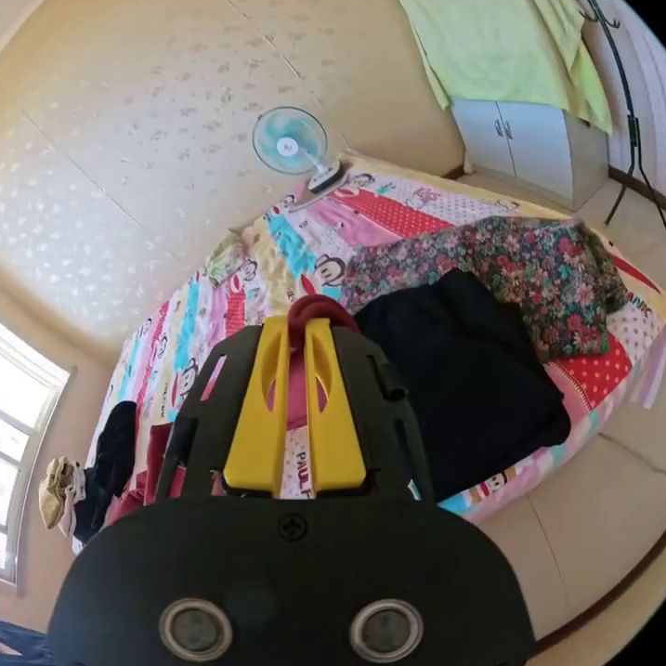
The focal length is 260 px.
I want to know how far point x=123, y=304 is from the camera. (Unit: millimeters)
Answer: I'd estimate 1538 millimeters.
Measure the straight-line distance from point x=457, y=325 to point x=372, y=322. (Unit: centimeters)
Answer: About 14.8 centimeters apart.
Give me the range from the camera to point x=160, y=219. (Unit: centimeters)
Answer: Close to 128.4 centimeters.
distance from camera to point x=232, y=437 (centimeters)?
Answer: Somewhere near 6.6 centimeters.
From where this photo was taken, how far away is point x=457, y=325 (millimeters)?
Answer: The camera is 367 millimeters from point x=457, y=325.
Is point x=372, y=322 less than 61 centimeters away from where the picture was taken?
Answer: Yes
